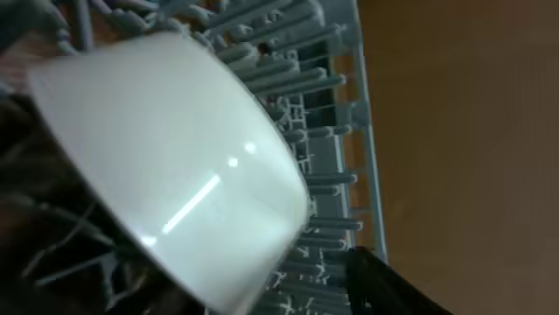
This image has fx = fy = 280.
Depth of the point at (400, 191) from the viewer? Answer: Depth: 54.1 cm.
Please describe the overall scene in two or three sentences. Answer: A glossy white dish, resembling a bowl or cup, is tilted against a grey rack with many prongs, which looks like a dishwasher rack. A plain brown surface fills the right side of the view, while the lower left is dark and blurred. A dark object, possibly part of the gripper, intrudes at the bottom edge.
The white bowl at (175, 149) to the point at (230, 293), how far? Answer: Approximately 4.3 cm.
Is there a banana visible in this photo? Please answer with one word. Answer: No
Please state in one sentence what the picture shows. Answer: The picture shows a close view of a shiny white dish resting in a grey pronged rack beside a plain brown surface.
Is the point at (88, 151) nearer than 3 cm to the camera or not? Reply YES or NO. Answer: NO
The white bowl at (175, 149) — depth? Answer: About 7.5 cm from the camera.
